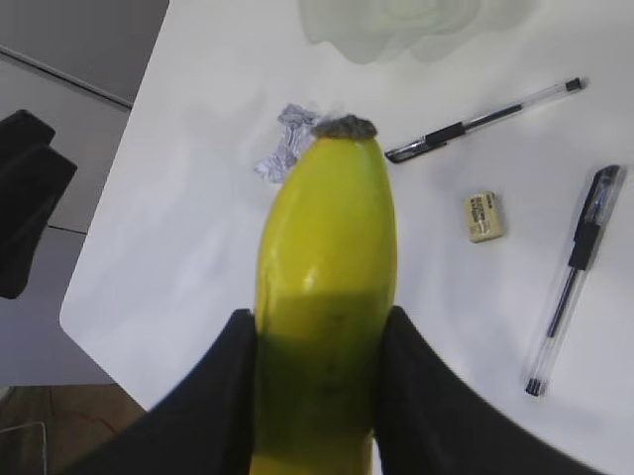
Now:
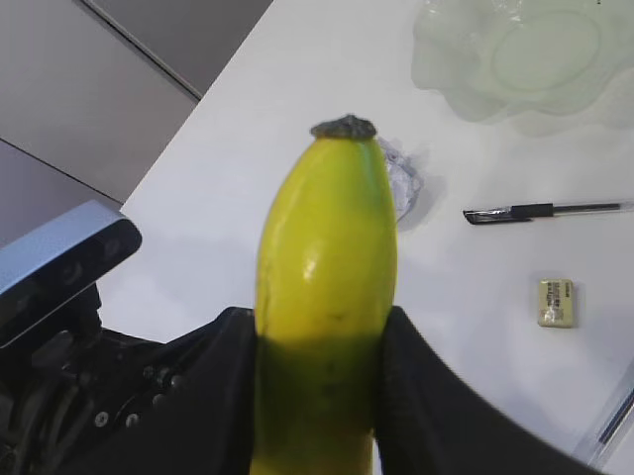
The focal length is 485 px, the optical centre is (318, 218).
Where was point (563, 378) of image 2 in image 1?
[503, 286]
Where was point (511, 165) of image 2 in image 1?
[418, 95]
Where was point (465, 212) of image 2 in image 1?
[386, 154]
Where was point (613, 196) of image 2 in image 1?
[514, 98]
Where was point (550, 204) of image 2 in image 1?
[459, 123]
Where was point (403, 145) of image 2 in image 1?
[320, 105]
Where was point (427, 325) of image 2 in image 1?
hidden
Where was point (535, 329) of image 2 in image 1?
[468, 246]
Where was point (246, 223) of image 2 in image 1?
[196, 222]
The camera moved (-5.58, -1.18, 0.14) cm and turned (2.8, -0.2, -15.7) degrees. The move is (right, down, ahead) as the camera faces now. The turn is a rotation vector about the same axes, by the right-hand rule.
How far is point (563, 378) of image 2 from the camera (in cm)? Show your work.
Same point in image 1: (503, 286)
Lens distortion: small
Corrected for the turn = (503, 286) rotated by (-2.8, 0.2, 15.7) degrees = (478, 359)
Disparity in x = 478 - 563 = -85 px
Pixels from centre = 478 - 318 = 160 px
Depth = (focal length · move right - pixels from centre · move ahead) / disparity = (485 · (-5.58) - 160 · 0.14) / (-85) = (-2706.3 - 22.4) / (-85) = -2728.7 / (-85) = 32.1 cm
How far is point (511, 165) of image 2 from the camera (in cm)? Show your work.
Same point in image 1: (418, 95)
Lens distortion: small
Corrected for the turn = (418, 95) rotated by (-2.8, 0.2, 15.7) degrees = (445, 151)
Disparity in x = 445 - 511 = -66 px
Pixels from centre = 445 - 318 = 127 px
Depth = (focal length · move right - pixels from centre · move ahead) / disparity = (485 · (-5.58) - 127 · 0.14) / (-66) = (-2706.3 - 17.78) / (-66) = -2724.08 / (-66) = 41.3 cm
